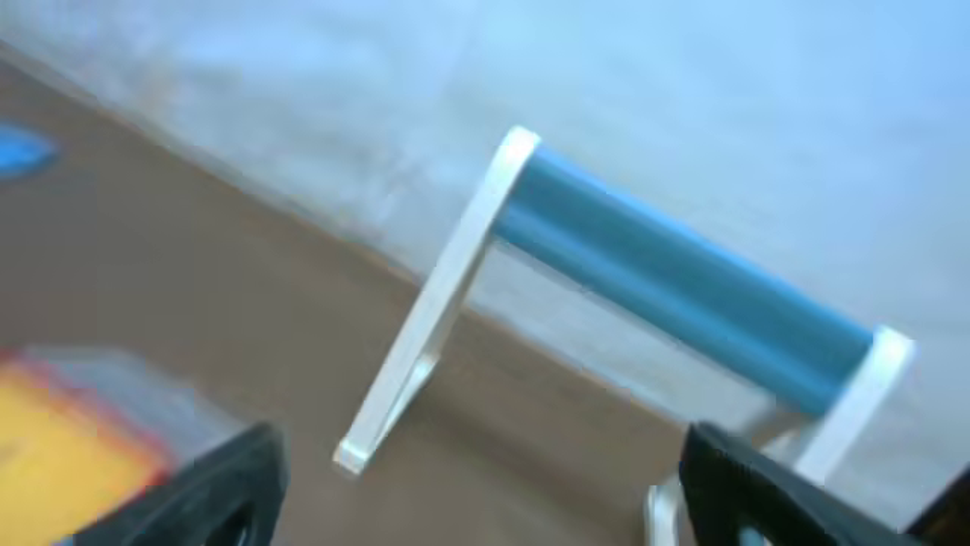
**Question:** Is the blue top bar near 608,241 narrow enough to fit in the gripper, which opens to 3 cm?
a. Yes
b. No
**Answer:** b

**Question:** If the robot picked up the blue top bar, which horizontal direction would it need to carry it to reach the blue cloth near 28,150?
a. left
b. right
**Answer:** a

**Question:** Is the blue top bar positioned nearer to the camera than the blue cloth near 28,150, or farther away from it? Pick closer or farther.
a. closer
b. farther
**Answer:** a

